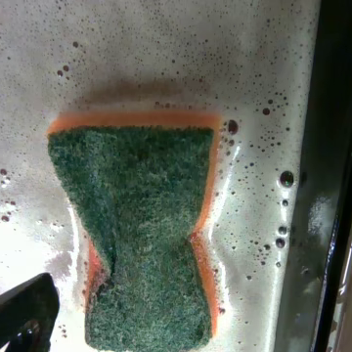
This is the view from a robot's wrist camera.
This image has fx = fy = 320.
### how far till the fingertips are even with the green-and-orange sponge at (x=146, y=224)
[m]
0.015

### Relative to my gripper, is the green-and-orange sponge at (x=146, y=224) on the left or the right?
left

